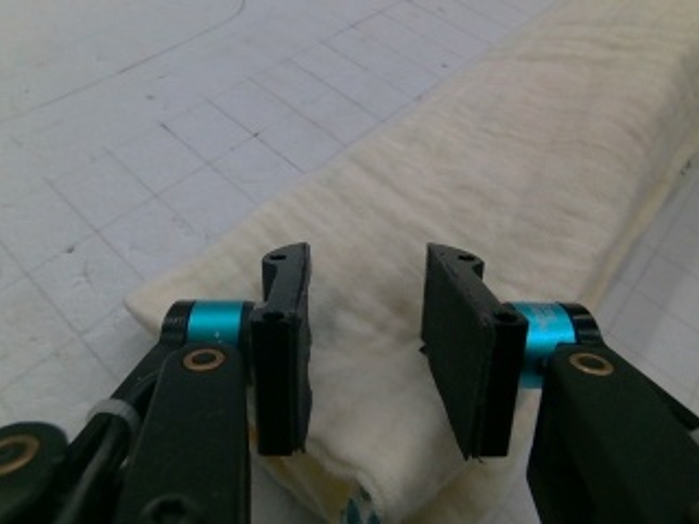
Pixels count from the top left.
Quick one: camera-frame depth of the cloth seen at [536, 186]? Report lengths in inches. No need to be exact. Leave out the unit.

5

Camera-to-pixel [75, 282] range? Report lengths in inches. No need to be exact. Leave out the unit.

5

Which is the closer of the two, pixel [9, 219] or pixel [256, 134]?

pixel [9, 219]

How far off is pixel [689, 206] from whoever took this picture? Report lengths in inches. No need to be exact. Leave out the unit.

7

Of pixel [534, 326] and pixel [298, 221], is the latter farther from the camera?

Yes.

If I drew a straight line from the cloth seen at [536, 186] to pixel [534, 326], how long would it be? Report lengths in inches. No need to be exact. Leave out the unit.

3

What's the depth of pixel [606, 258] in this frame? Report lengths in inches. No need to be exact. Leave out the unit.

6

